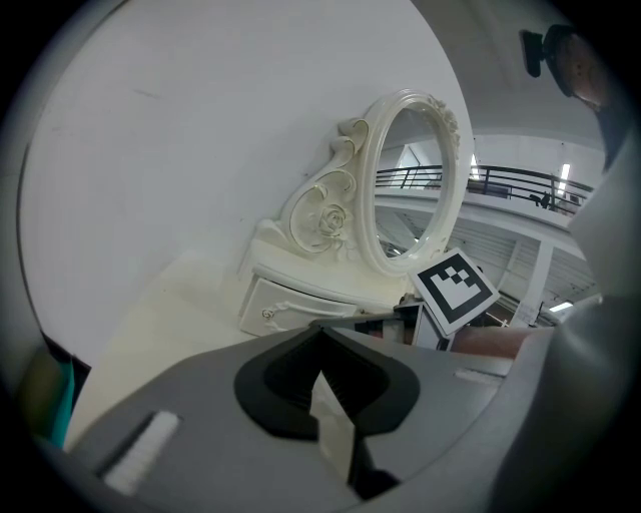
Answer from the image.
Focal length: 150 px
Can you tell how far the drawer located at (291, 306) is from the camera, in centimetres? Round it.
Answer:
About 19 cm.
depth from camera for the spot at pixel (450, 305)
Answer in centimetres. Round it.
Answer:
About 9 cm.
Between the spot at pixel (217, 190) and the spot at pixel (459, 242), how much farther out is the latter, in centimetres? Round it.
Answer:
About 295 cm.
What's the camera depth reading for the spot at pixel (388, 353), in centimetres? Round it.
Answer:
About 7 cm.
I need to know which of the spot at pixel (353, 204) and the spot at pixel (228, 236) is farther from the camera.
Answer:
The spot at pixel (353, 204).
i need the depth for the spot at pixel (205, 303)
Answer in centimetres. Round it.
Answer:
About 27 cm.
